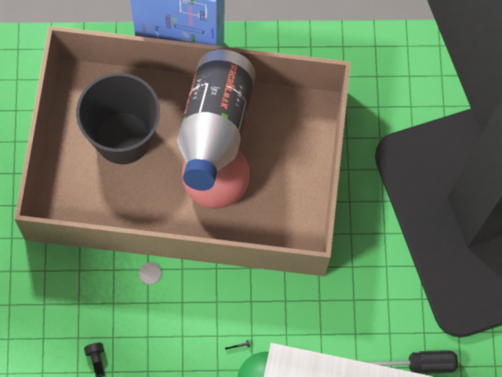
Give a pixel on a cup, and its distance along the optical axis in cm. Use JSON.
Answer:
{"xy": [118, 116], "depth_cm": 141.0}

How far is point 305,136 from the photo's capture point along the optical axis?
1.413 metres

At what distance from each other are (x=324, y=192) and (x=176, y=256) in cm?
16.4

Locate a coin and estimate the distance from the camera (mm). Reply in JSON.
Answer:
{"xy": [150, 273], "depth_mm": 1366}

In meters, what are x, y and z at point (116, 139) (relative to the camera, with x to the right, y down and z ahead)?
(-0.136, -0.050, 1.402)

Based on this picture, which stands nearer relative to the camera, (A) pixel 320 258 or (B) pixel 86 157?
(A) pixel 320 258

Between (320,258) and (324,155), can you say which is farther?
(324,155)

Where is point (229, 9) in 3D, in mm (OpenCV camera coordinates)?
(-36, -300, 2326)

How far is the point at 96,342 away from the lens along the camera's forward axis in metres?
1.329

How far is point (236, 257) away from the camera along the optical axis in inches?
52.78

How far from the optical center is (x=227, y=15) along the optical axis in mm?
2323

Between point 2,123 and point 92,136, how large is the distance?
0.102 metres

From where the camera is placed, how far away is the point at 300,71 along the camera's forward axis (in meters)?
1.389

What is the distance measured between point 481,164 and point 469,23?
0.127 metres

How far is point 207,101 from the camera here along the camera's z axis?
1.301 metres

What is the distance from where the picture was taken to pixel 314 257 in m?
1.306

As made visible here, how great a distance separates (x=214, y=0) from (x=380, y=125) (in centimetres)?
25.0

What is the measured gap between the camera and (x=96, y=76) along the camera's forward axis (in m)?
1.427
